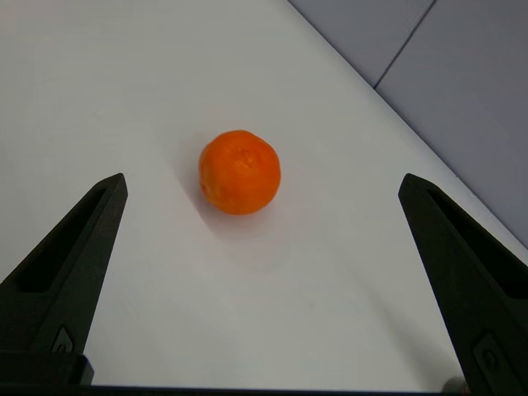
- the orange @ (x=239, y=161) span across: 7.4 centimetres
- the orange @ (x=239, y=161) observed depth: 30.7 centimetres
